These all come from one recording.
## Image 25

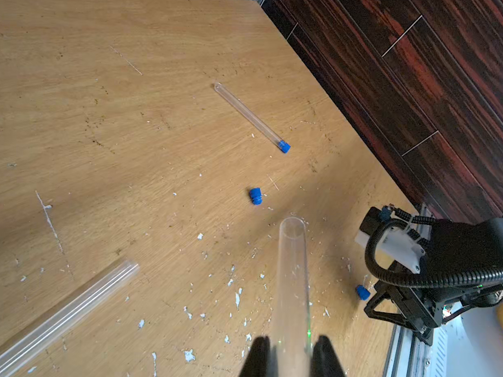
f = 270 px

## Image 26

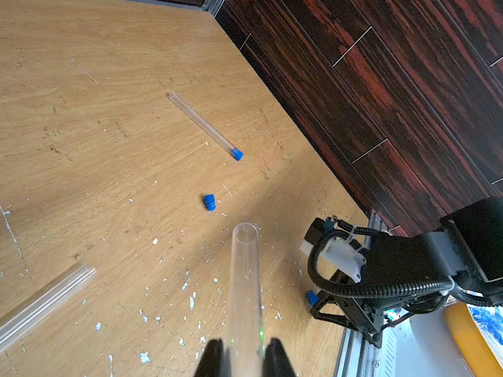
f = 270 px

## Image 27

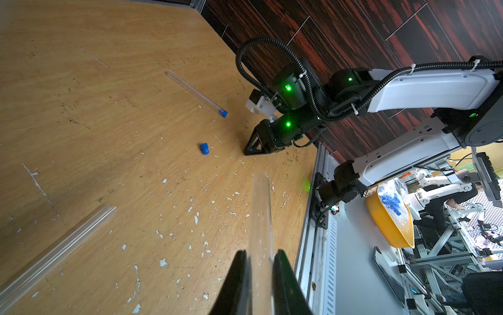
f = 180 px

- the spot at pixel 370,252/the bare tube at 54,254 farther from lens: spot at pixel 370,252
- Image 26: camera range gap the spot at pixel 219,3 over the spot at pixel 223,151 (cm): 25.9
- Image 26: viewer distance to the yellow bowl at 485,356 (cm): 65.8
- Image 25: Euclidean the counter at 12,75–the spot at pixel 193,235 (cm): 23.7
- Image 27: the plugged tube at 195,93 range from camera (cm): 44.3
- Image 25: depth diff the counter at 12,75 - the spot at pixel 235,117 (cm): -16.0
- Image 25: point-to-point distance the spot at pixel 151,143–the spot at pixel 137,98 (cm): 6.7
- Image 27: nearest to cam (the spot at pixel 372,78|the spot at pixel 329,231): spot at pixel 372,78
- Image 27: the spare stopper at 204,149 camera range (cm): 37.4
